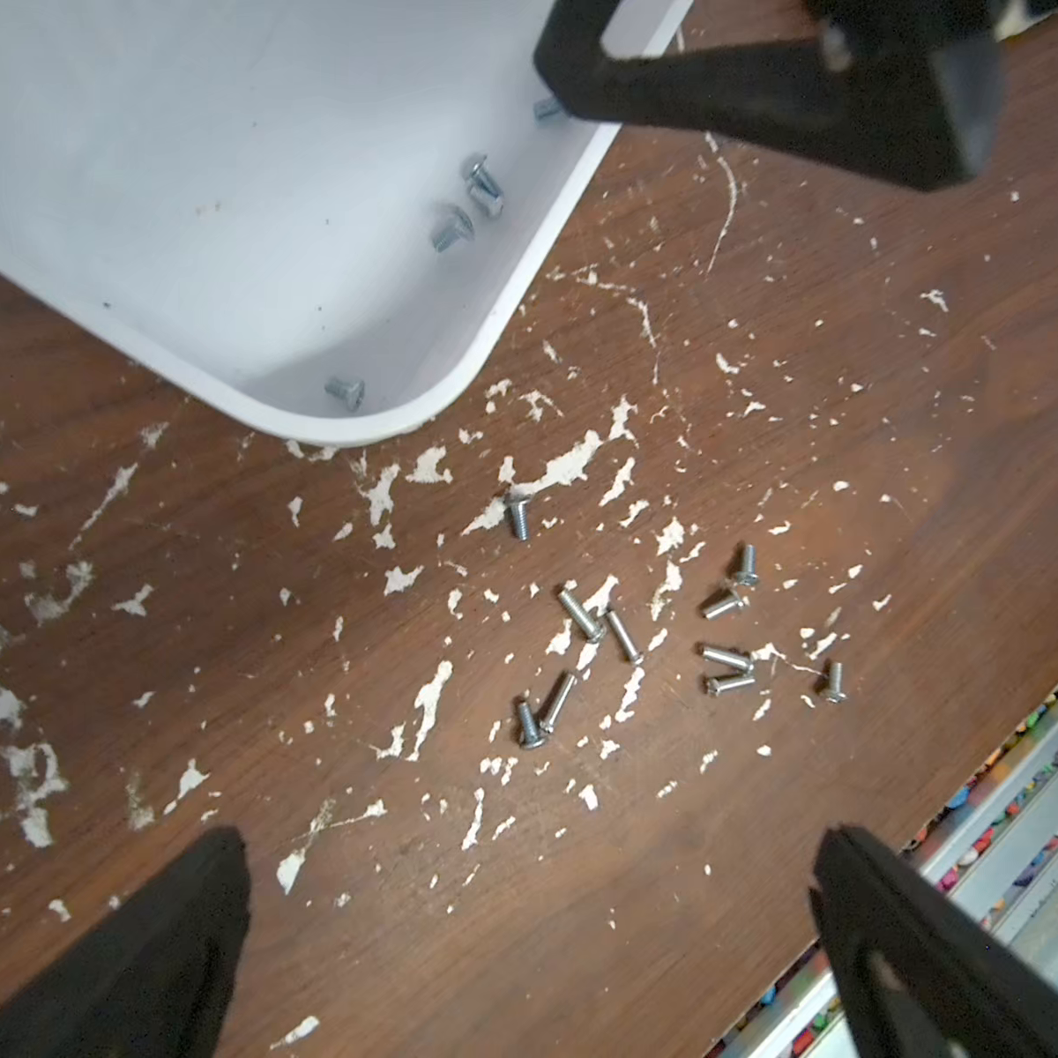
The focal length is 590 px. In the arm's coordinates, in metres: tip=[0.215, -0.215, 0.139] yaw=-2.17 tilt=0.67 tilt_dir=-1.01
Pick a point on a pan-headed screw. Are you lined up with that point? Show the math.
Pan-headed screw: at (592, 626)
Where the gripper would land if lowered straight down: (420, 720)
Error right in the image ≈ 0.065 m
Error up in the image ≈ 0.031 m
Image right, in the arm's axes = (cos(yaw), sin(yaw)) = (cos(-2.17), sin(-2.17)) = (-0.564, -0.826)
Image up, in the arm's axes = (-sin(yaw), cos(yaw)) = (0.826, -0.564)
Move = error right × image right + error up × image up = 0.065 × (-0.564, -0.826) + 0.031 × (0.826, -0.564) = (-0.011, -0.071) m
New position = tip + move = (0.215, -0.215) + (-0.011, -0.071) = (0.204, -0.286) m
Distance to move = √((-0.011)² + (-0.071)²) = 0.072 m
Lined up (within 0.02 m)? 0.072 ≥ 0.02, so no
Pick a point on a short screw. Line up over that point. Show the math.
Short screw: at (733, 600)
Where the gripper would land if lowered straight down: (420, 720)
Error right in the image ≈ 0.129 m
Error up in the image ≈ 0.040 m
Image right, in the arm's axes = (cos(yaw), sin(yaw)) = (cos(-2.17), sin(-2.17)) = (-0.564, -0.826)
Image up, in the arm's axes = (-sin(yaw), cos(yaw)) = (0.826, -0.564)
Move = error right × image right + error up × image up = 0.129 × (-0.564, -0.826) + 0.040 × (0.826, -0.564) = (-0.040, -0.129) m
New position = tip + move = (0.215, -0.215) + (-0.040, -0.129) = (0.175, -0.344) m
Distance to move = √((-0.040)² + (-0.129)²) = 0.135 m
Lined up already (within 0.02 m)? 0.135 ≥ 0.02, so no
